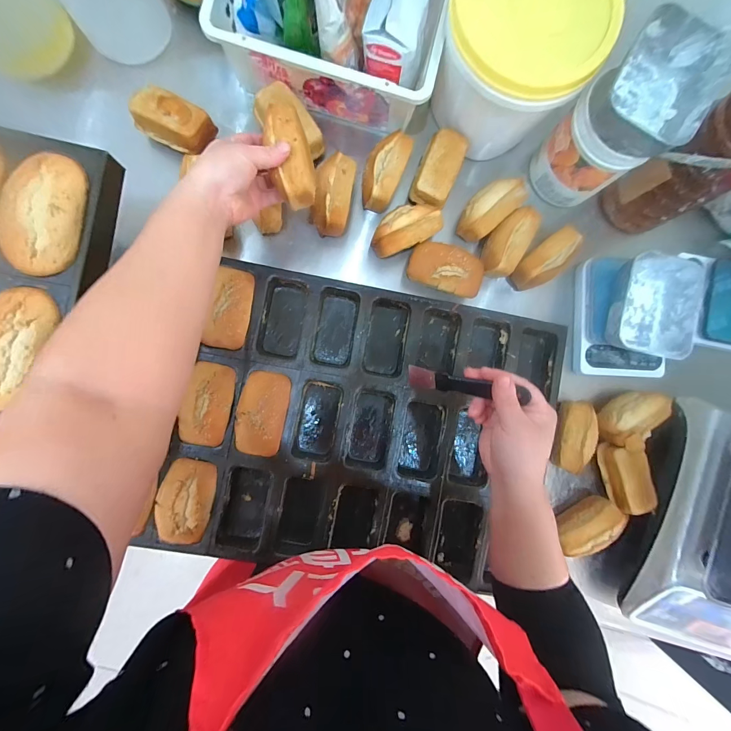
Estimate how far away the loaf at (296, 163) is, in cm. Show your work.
Opposite edges: (276, 101), (301, 210)
Real size ≈ 12.6 cm
Apparent size = √((301 − 276)² + (210 − 101)²) = 112 px
Focal length ≈ 340 px
Depth = focal length × real size ÷ apparent size = 340 × 12.6 ÷ 112 = 38.2 cm
